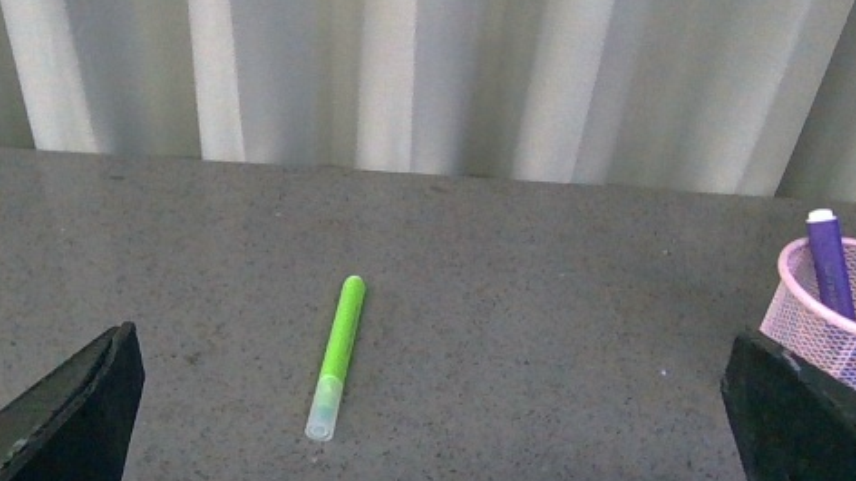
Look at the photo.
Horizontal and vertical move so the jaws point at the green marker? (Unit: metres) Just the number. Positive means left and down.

(0.026, 0.232)

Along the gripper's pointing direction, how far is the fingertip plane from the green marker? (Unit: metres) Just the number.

0.234

